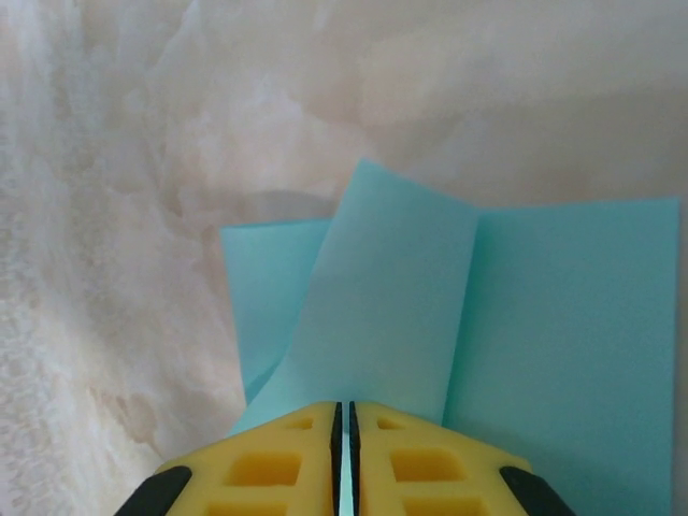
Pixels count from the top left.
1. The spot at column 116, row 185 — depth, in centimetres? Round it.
17 centimetres, roughly.
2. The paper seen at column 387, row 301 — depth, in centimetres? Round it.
8 centimetres, roughly.
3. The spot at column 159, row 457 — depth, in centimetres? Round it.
18 centimetres, roughly.
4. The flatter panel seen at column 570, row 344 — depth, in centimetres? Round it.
7 centimetres, roughly.
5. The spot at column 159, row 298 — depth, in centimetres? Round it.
16 centimetres, roughly.
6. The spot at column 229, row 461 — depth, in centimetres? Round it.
7 centimetres, roughly.
